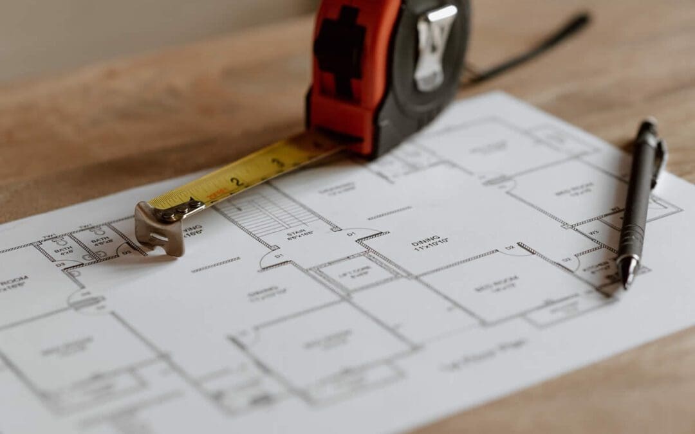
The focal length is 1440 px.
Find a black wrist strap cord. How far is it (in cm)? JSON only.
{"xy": [528, 54], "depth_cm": 99.0}
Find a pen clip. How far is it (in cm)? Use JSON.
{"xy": [659, 161], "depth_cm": 83.6}
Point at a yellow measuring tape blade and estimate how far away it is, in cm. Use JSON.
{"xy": [251, 170], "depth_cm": 80.4}
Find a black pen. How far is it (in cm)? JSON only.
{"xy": [639, 198], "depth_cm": 77.8}
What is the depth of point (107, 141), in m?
0.87
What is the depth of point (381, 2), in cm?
81.3
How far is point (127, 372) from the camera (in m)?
0.66
